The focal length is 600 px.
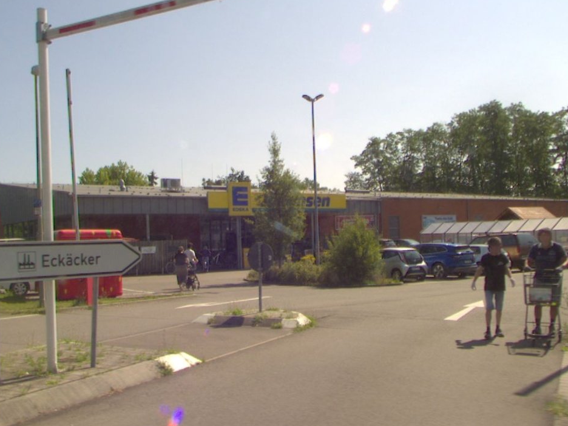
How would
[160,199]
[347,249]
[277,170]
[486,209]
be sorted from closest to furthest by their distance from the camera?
[347,249], [277,170], [160,199], [486,209]

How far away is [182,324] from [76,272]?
5496 millimetres

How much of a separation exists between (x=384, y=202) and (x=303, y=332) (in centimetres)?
4652

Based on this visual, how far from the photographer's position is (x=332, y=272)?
2542 cm

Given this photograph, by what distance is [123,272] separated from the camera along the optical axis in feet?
22.8

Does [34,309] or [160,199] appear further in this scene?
[160,199]

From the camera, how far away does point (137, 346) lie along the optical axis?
7.88 m

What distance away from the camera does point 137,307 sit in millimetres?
15415

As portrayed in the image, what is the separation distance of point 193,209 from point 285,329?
26900 millimetres

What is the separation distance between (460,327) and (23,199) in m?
36.1

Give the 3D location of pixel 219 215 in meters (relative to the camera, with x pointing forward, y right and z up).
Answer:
(43.51, -4.71, -0.21)

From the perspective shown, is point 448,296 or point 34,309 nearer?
point 34,309

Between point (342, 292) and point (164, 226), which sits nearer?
point (342, 292)

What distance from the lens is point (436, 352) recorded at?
8664 mm

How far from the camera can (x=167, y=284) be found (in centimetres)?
2728

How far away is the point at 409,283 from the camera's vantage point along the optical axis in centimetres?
2593

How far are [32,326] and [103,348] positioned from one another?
14.6 ft

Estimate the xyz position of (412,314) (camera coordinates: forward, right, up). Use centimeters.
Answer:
(1349, 288, -218)

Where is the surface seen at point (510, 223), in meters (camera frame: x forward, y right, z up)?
(36.10, 13.32, -0.60)

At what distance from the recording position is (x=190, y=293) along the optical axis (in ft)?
64.5

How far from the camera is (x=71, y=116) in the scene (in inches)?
602

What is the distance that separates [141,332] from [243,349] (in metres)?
2.66

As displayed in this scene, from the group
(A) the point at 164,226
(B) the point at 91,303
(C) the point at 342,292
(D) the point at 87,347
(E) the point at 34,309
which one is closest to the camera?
(D) the point at 87,347
